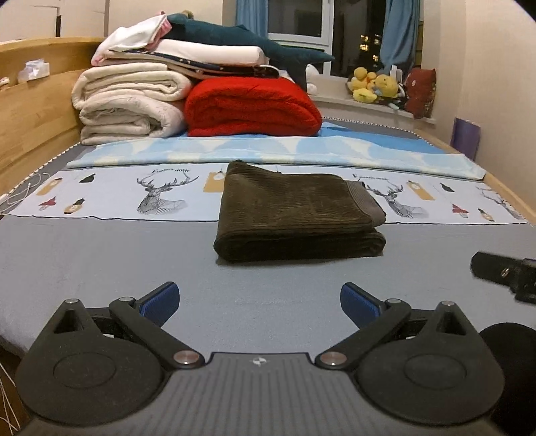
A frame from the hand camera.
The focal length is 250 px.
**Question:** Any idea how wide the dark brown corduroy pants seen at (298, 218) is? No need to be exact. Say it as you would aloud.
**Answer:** Twenty-nine centimetres

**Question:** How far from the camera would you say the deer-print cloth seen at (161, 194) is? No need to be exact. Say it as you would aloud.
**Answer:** Fifty-eight centimetres

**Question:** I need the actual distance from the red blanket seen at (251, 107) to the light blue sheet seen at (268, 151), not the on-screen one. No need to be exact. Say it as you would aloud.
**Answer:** Twenty-two centimetres

